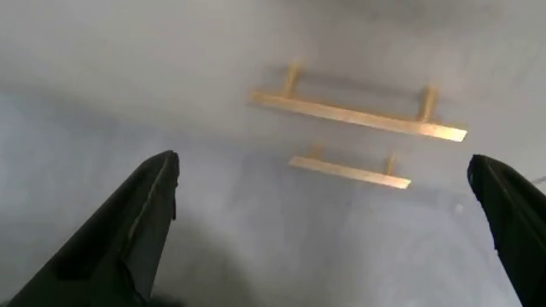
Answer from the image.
Checking: how far is point (284, 216) from my camera right now, in centimetres? -> 67.9 cm.
Checking: how far is point (333, 30) from my camera right now, in centimetres? -> 23.8 cm.
Checking: how far is point (427, 87) from my camera right now, in centimetres? -> 27.7 cm.
Checking: how far is point (433, 259) from my camera right now, in centimetres? -> 63.2 cm.
Checking: how far is point (216, 289) from my camera right now, in centimetres? -> 66.7 cm.
Checking: how far is point (349, 26) from my camera right now, in centimetres? -> 22.9 cm.
Please compute the straight-line distance between point (349, 26) and point (427, 87). Measure in centimetres. -> 8.7 cm.
depth of point (517, 15)
Measure in centimetres. -> 18.3 cm.
